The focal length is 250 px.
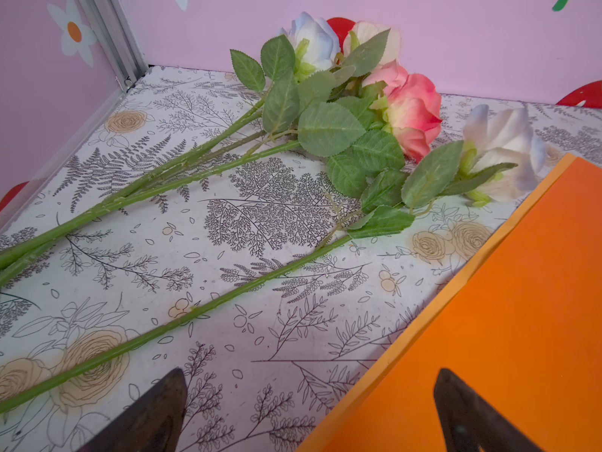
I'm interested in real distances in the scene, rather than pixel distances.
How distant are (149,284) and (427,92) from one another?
27.6cm

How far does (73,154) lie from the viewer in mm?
262

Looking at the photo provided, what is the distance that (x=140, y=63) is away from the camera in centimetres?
37.9

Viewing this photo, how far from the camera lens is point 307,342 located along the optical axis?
6.16 inches

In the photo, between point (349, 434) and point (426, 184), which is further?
point (426, 184)

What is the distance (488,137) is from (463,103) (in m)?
0.166

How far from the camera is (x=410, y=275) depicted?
182mm

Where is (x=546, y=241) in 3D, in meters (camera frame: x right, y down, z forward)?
(0.201, 0.012, 0.196)

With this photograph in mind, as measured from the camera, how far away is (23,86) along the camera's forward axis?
0.933ft

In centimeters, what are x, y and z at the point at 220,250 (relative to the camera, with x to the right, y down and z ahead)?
(-6.1, 1.8, 19.6)

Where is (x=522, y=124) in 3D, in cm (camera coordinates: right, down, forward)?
(17.1, -7.2, 19.0)

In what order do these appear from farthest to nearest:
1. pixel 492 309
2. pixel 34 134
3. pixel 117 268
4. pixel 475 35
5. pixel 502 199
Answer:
pixel 475 35 > pixel 34 134 > pixel 502 199 > pixel 117 268 > pixel 492 309

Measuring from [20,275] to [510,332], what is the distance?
33.5cm

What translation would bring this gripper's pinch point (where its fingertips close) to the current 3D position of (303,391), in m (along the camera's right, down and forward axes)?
(-0.002, 0.034, 0.049)

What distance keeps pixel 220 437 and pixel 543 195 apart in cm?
31.2

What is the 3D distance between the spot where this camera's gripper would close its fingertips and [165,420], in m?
0.048

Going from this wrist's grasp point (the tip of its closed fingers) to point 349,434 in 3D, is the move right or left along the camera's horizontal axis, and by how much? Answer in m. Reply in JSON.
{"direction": "right", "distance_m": 0.022}

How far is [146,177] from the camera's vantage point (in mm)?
226

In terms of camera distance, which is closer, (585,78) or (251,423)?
(251,423)

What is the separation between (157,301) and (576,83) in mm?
560

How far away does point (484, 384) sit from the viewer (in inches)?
5.49

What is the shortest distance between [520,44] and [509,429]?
0.440 m

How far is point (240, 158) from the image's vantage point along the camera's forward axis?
10.16 inches

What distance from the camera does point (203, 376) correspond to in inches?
5.77

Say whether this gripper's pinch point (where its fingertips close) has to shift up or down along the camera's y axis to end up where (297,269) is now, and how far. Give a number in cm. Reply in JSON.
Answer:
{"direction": "up", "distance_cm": 2.4}

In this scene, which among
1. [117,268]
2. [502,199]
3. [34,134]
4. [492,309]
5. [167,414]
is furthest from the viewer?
[34,134]

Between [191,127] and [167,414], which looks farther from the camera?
[191,127]
